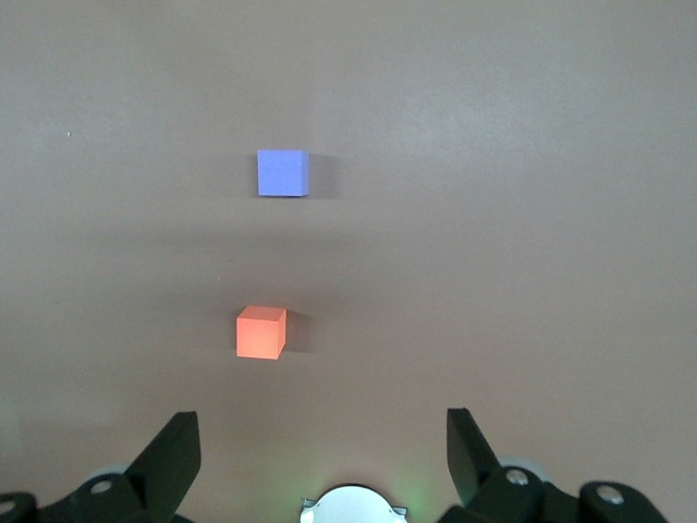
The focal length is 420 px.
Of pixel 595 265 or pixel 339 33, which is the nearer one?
pixel 339 33

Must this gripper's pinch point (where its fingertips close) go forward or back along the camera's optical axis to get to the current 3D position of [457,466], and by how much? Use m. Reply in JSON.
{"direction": "back", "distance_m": 0.027}

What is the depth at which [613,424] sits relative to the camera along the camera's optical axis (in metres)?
0.67

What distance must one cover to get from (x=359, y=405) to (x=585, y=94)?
56.9cm

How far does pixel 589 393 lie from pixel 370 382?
34.6cm

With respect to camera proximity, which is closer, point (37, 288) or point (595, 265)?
point (595, 265)

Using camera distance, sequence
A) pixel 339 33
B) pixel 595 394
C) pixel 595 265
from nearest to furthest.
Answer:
pixel 339 33 < pixel 595 265 < pixel 595 394

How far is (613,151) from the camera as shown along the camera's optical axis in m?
0.58

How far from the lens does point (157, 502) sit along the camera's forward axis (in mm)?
118

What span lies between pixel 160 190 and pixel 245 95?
7.61 inches

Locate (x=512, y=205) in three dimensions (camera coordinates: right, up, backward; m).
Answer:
(0.233, 0.083, -0.607)

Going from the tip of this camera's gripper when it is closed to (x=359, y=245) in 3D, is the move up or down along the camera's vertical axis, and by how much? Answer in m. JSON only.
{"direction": "up", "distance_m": 0.086}

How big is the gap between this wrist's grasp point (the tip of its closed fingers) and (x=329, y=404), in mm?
562

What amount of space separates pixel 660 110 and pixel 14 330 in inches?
41.33

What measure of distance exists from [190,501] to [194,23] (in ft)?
2.60

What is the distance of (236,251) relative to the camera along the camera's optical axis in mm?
651

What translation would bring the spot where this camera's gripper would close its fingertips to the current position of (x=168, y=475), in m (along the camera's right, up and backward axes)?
(-0.044, -0.003, 0.040)

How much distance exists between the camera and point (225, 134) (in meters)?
0.61

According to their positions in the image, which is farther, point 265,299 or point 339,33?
point 265,299

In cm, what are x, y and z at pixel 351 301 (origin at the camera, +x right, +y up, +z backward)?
(0.0, -5.9, -65.6)

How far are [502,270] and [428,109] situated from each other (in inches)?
10.16

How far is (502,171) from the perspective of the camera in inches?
23.51

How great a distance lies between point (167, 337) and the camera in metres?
0.69

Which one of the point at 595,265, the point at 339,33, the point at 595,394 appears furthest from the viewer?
the point at 595,394

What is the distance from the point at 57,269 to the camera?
678 mm

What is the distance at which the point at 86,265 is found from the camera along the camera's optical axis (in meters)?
0.67

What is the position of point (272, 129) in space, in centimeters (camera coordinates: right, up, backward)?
(-11.3, 19.3, -60.7)
